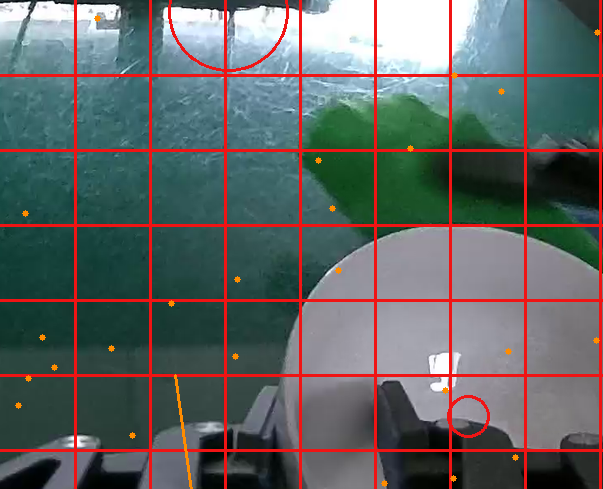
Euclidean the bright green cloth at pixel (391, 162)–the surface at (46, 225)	12 cm
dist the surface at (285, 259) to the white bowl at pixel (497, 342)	9 cm
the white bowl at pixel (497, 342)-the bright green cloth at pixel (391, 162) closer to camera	The white bowl
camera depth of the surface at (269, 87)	29 cm
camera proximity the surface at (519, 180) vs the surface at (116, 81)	The surface at (519, 180)
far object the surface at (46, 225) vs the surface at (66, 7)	The surface at (66, 7)
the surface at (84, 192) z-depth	22 cm
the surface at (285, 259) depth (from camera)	21 cm
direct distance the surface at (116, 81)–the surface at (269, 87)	7 cm
